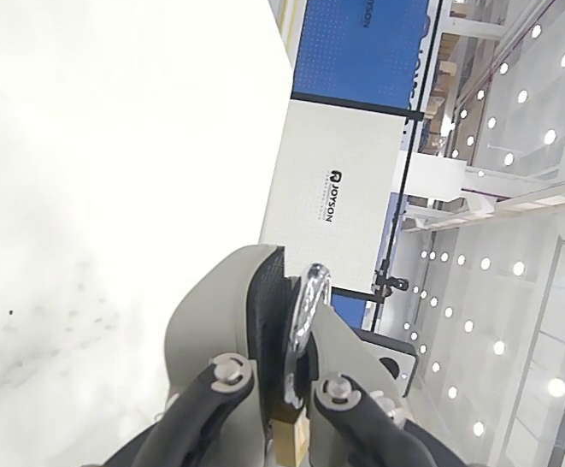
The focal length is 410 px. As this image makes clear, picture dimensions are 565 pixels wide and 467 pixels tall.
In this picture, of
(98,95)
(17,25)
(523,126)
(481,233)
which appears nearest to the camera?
(17,25)

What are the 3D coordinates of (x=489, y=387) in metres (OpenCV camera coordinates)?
(3.161, 2.316, 5.844)

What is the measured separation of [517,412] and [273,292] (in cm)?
663.2

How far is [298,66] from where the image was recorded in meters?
3.137

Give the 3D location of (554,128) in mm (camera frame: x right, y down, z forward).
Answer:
(3731, -1446, 5607)

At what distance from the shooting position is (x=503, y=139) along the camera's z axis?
257.30 inches

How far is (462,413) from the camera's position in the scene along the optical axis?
244.16 inches

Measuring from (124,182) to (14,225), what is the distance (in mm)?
93

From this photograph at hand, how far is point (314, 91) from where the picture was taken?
3129 mm

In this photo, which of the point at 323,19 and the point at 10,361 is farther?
the point at 323,19

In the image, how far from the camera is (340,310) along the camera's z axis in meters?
3.107

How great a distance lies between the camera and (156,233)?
340mm

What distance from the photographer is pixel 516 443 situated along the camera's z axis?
5.180m

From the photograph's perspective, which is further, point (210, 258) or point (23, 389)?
point (210, 258)

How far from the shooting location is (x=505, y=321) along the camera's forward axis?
585.1cm

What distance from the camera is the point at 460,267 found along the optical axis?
6.996 meters

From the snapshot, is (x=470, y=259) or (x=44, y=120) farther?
(x=470, y=259)

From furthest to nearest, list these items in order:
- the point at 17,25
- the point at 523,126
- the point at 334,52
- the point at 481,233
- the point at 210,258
1. the point at 481,233
2. the point at 523,126
3. the point at 334,52
4. the point at 210,258
5. the point at 17,25

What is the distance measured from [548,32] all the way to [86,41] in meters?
7.572

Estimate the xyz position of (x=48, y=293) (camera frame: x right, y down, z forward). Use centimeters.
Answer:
(-12.8, 3.3, 22.1)

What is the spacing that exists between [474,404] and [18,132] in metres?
7.147

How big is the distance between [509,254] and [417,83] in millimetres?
4211

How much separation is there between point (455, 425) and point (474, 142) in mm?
4720
